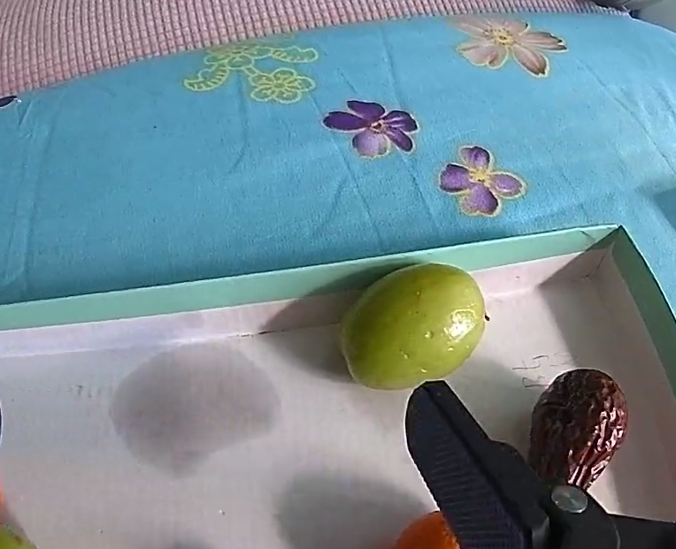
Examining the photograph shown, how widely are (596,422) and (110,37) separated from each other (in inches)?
15.39

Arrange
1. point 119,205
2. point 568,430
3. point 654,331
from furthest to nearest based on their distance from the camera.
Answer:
point 119,205
point 654,331
point 568,430

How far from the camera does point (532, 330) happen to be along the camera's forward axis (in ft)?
0.67

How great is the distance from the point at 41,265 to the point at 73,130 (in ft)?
0.32

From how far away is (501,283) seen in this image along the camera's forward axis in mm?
211

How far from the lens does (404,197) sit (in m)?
0.25

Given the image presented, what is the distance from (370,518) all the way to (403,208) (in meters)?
0.13

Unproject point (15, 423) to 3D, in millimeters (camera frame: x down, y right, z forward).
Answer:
(59, -118, 173)

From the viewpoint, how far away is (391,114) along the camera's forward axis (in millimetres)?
281

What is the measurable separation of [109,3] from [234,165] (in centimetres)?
23.4

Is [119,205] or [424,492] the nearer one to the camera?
[424,492]

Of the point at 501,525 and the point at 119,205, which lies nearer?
the point at 501,525

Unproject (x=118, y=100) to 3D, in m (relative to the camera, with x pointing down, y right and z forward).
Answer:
(-0.104, -0.127, 0.289)

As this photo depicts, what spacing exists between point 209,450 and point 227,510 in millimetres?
23

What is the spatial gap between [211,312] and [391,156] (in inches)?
4.88

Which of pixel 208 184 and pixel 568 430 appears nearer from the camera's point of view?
pixel 568 430

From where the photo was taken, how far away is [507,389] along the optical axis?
0.19 meters

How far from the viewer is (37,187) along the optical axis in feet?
0.81

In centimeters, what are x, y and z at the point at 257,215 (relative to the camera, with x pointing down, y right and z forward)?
(-2.6, -3.5, 23.8)

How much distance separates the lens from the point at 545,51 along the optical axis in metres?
0.32

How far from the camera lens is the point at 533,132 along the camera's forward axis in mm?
276

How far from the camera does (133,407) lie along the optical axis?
0.18 meters

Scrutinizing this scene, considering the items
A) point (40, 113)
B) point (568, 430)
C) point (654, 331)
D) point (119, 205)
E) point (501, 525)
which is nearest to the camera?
point (501, 525)
